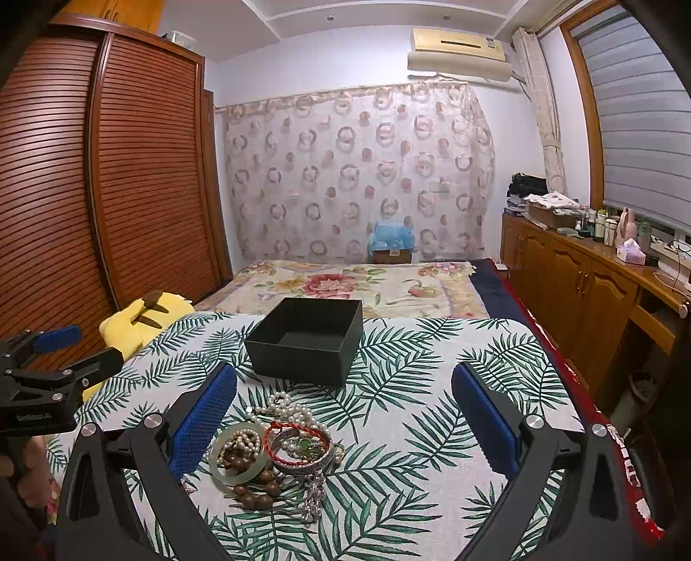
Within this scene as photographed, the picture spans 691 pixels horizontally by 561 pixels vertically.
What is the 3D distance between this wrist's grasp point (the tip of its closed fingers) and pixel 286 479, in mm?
164

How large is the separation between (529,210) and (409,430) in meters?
1.93

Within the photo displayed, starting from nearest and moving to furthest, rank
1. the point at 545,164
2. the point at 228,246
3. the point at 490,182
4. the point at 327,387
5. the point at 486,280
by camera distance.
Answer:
the point at 327,387
the point at 486,280
the point at 545,164
the point at 490,182
the point at 228,246

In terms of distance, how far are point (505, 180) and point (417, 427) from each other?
2.34 meters

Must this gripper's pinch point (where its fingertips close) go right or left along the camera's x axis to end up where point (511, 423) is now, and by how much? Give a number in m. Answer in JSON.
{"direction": "right", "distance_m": 0.051}

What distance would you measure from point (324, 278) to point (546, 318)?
1.43 metres

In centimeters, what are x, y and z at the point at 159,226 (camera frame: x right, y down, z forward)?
(-83.3, -29.1, 96.4)

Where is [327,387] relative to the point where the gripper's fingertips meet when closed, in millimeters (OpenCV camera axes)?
(-22, 83, 186)

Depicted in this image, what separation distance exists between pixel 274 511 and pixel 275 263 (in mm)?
1549

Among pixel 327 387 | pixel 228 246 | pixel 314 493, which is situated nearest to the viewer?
pixel 314 493

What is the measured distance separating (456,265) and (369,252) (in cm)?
95.0

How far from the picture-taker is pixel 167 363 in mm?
365

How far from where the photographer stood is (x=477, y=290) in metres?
1.16

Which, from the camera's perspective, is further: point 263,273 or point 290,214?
point 290,214

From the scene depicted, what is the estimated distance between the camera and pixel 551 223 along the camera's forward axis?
4.152ft

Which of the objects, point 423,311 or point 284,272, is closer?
point 423,311

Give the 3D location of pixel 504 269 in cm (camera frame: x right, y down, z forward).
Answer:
(137.7, -18.4, 199.5)

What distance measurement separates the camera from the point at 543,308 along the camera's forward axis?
53.98 inches

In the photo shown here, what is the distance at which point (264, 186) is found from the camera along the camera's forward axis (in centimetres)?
216.4

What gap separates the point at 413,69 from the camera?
5.234ft

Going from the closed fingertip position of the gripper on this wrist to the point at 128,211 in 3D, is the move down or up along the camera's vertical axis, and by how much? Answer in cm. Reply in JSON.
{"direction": "up", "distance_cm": 35.5}

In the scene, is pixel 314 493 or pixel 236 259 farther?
pixel 236 259

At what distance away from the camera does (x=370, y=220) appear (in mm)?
2193

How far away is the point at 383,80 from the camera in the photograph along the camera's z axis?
5.522 feet

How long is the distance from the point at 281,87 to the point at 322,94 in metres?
0.40

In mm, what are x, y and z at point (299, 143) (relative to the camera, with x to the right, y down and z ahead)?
(-383, -1251, 1985)

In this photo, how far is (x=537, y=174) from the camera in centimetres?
169.8
